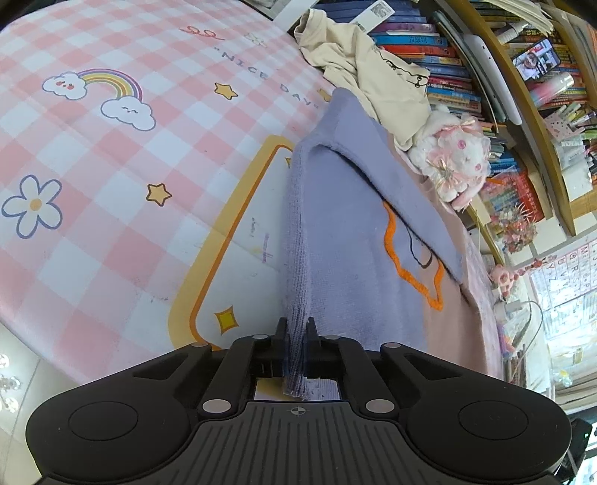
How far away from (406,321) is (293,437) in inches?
8.75

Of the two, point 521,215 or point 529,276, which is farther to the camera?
point 529,276

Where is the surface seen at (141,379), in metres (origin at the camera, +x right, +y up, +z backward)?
(-0.045, -0.034, -0.064)

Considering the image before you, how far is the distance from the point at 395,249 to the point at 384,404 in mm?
247

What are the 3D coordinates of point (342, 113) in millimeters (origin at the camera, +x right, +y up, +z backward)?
(55, 185, -321)

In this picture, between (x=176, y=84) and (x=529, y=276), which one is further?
(x=529, y=276)

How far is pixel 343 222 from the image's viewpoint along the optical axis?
240 mm

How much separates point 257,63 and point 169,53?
0.125m

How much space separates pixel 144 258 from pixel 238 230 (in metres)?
0.065

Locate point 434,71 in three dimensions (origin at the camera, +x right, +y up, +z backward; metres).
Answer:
(0.301, 0.415, -0.467)

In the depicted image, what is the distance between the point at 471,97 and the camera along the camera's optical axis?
0.475m

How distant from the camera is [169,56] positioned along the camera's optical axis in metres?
0.194

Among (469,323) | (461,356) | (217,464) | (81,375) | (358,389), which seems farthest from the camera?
(469,323)

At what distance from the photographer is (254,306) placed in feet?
0.537

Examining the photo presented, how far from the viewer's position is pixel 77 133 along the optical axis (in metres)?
0.119

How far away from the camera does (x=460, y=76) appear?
451mm

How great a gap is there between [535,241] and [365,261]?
2.700 ft

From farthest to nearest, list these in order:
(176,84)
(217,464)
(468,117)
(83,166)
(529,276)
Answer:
(529,276)
(468,117)
(176,84)
(83,166)
(217,464)

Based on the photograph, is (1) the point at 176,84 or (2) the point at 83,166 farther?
(1) the point at 176,84

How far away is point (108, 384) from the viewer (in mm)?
59

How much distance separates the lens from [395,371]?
79 millimetres

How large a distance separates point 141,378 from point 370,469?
68mm

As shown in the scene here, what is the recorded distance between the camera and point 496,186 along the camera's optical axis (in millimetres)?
609
